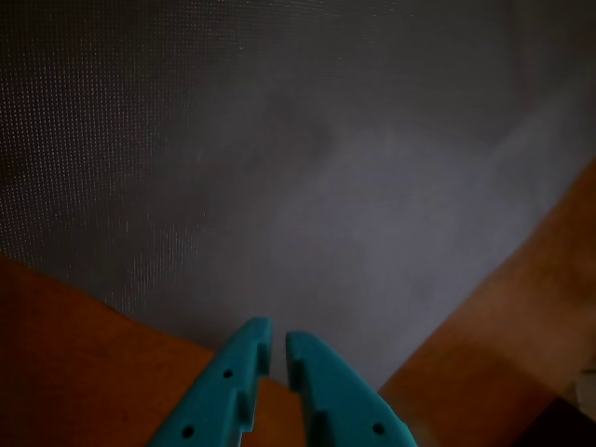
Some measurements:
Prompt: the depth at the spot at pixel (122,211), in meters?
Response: 0.145 meters

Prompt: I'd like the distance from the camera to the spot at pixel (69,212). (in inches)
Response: 5.2 inches

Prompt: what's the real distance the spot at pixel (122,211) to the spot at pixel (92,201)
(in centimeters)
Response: 1.1 centimeters

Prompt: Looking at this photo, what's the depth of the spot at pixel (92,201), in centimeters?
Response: 13.7 centimeters

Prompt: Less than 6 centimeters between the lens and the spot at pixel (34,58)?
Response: no

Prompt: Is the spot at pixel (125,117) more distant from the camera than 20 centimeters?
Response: no

